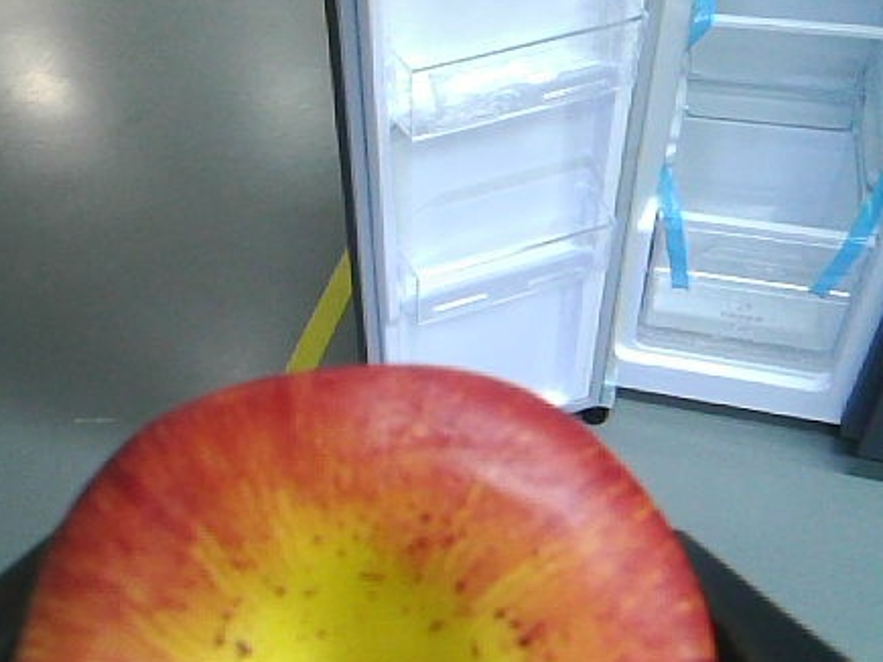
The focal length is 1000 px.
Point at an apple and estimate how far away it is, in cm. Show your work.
Pixel: (364, 614)
Opposite edges: (29, 616), (707, 616)
Apparent size = 707 − 29 = 678 px
True size ≈ 5.8 cm
Depth = focal length × true size / apparent size = 1000 × 5.8 / 678 = 8.6 cm
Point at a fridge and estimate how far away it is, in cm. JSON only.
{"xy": [648, 126], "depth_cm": 127.6}
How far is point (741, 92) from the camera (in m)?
1.719
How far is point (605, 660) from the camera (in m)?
0.084
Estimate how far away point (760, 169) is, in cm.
162.4
